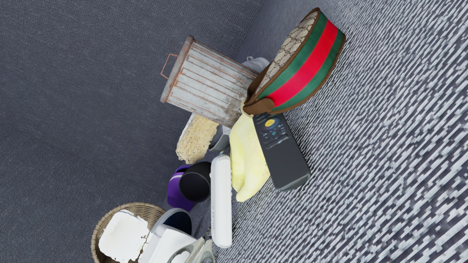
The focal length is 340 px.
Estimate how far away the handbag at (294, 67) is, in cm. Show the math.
Edge pixels: (325, 15), (248, 114)
Actual size ≈ 16.7 cm
Apparent size = √((325 − 248)² + (114 − 15)²) = 125 px
Depth = focal length × actual size / apparent size = 340 × 16.7 / 125 = 45.4 cm
